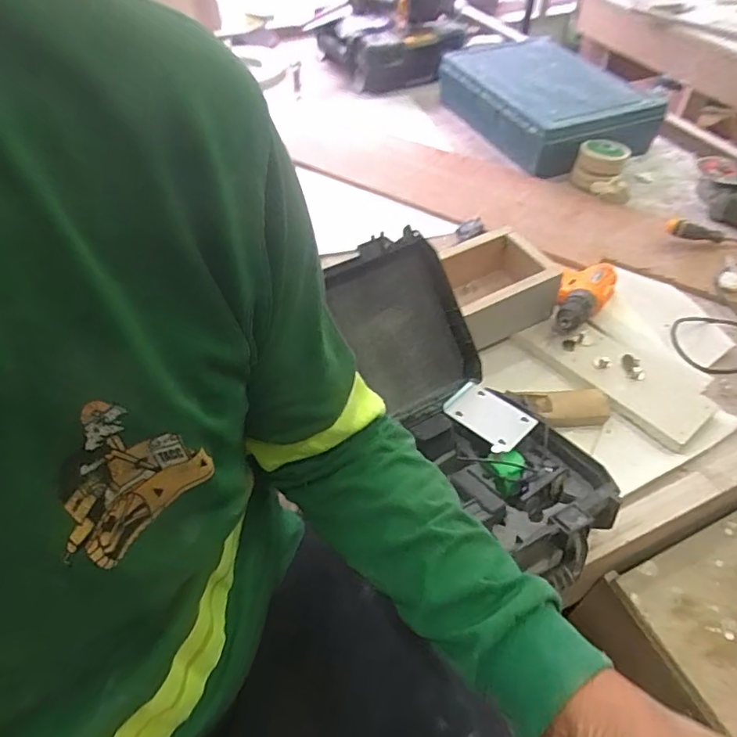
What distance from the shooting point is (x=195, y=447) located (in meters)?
0.23

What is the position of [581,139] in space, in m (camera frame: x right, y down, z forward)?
(0.435, -0.467, 1.092)

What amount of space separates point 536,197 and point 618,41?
2.165 ft

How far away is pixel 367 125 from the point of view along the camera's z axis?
4.335ft

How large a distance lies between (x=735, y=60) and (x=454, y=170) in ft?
1.91

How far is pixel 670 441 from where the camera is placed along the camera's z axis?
71.2 cm

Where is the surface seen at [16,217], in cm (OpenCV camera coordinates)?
(-10.8, -4.6, 16.4)

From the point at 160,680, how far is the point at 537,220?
97.7cm

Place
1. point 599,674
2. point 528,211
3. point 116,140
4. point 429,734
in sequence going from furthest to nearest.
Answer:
point 528,211 > point 429,734 > point 599,674 > point 116,140

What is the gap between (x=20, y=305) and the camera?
17.0cm

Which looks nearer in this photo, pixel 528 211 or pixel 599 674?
pixel 599 674

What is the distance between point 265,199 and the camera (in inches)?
8.57

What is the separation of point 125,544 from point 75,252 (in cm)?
12.6

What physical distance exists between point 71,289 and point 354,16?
63.51 inches

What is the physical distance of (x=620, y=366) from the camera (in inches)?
30.32

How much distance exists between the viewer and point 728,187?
1.00m

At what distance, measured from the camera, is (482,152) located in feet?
4.08

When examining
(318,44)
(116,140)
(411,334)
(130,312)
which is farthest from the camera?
(318,44)

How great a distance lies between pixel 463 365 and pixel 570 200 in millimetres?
530

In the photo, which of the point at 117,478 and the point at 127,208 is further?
the point at 117,478

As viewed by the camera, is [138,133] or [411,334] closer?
[138,133]

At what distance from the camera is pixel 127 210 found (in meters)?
0.18

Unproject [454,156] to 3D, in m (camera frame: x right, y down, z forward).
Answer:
(0.192, -0.476, 1.200)
